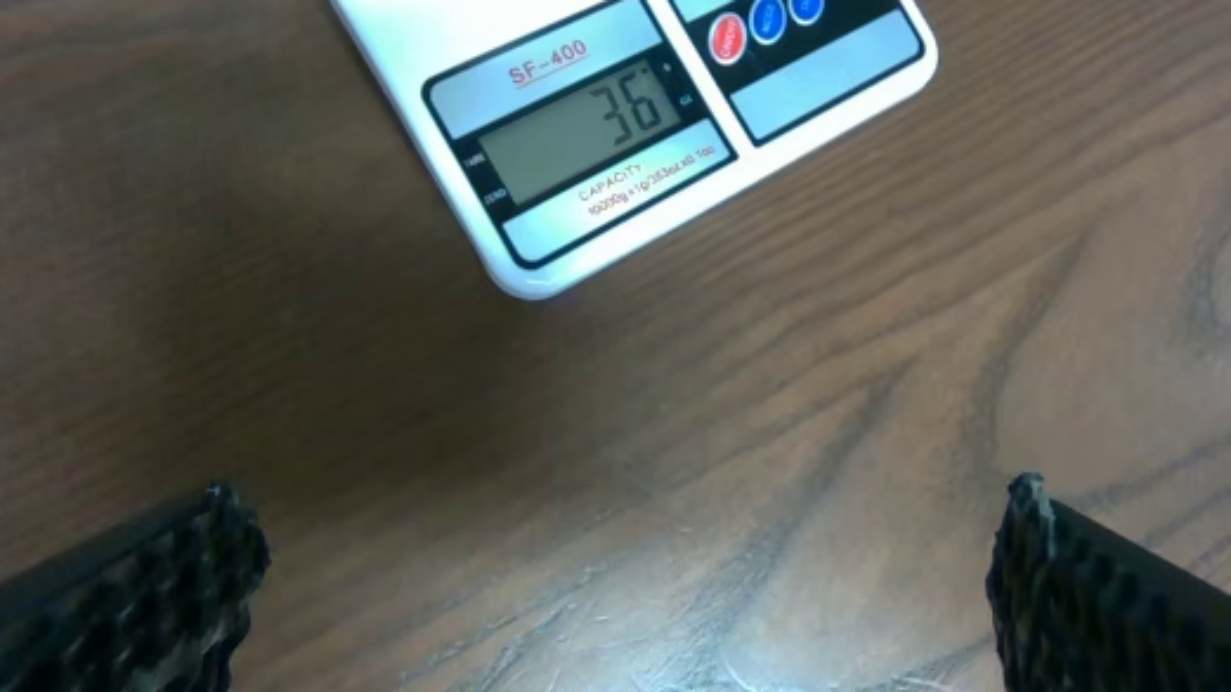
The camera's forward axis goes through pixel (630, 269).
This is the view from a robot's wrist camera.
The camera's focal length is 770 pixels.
<question>how far is the display from the camera along each axis (x right, y down, z forward)? give three numbers in centimetres.</question>
<answer>(-0.5, -4.1, 20.4)</answer>
